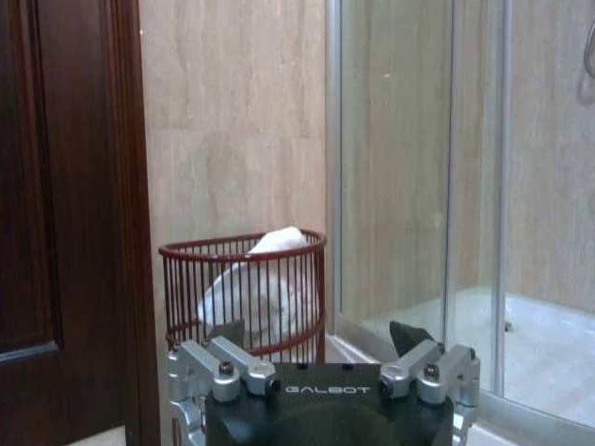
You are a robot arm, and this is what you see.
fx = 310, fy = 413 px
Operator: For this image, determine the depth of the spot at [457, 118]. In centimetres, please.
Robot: 60.5
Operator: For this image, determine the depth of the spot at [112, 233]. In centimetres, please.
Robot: 68.9
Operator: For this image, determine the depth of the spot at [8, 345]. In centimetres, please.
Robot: 67.3
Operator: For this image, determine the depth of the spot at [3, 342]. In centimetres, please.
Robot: 66.9
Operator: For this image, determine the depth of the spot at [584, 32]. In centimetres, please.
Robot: 105.5
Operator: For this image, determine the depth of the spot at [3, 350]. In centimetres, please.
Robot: 67.1
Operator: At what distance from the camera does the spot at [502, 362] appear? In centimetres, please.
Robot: 56.8
